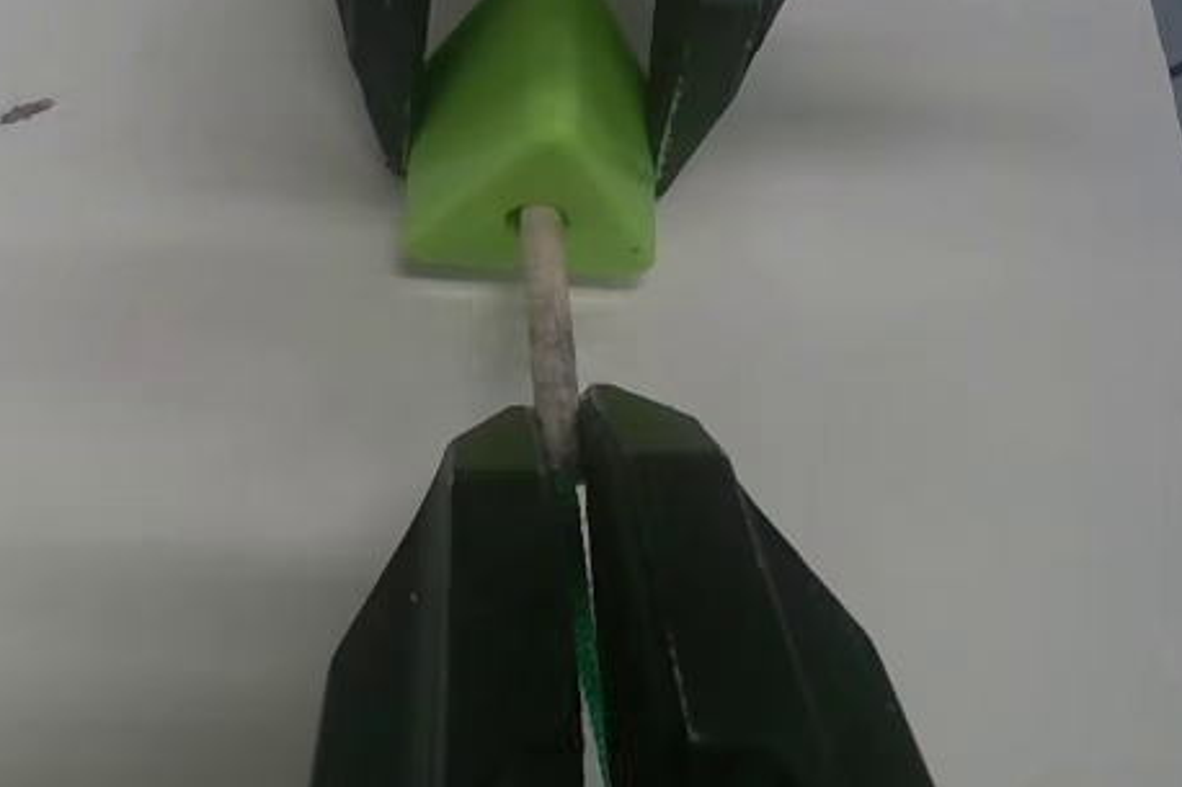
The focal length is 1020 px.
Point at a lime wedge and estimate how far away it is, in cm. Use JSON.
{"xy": [532, 122], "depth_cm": 11.1}
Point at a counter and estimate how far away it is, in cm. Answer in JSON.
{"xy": [37, 445], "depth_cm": 12.1}
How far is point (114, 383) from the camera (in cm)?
12.4
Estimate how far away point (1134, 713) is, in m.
0.11
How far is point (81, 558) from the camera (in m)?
0.12
